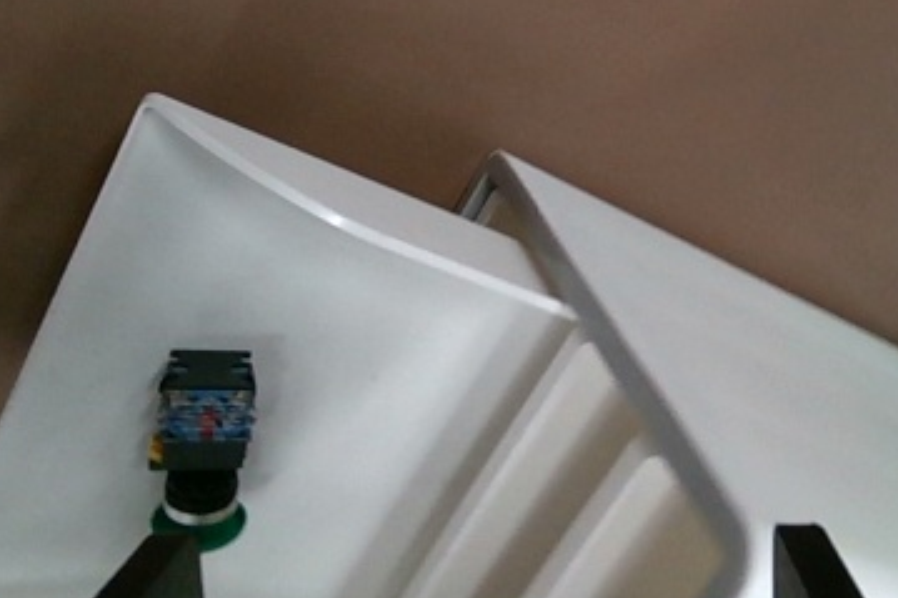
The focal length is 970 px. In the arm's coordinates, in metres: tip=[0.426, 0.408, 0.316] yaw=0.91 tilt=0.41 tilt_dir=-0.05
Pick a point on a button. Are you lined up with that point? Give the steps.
Button: pixel (206, 439)
Where the gripper would land: (352, 30)
Offset right in the picture ~ -0.079 m
Offset up in the picture ~ -0.133 m
Picture right, in the arm's axes = (cos(yaw), sin(yaw)) = (cos(0.91), sin(0.91)) = (0.614, 0.790)
Picture up, in the arm's axes = (-sin(yaw), cos(yaw)) = (-0.790, 0.614)
Move = offset right * picture right + offset up * picture up = -0.079 * (0.614, 0.790) + (-0.133) * (-0.790, 0.614) = (0.057, -0.144) m
Goal = tip + move = (0.426, 0.408) + (0.057, -0.144) = (0.483, 0.264) m
Length of the move = sqrt(0.057**2 + (-0.144)**2) = 0.155 m
Lined up (within 0.02 m)? 0.155 >= 0.02, so no
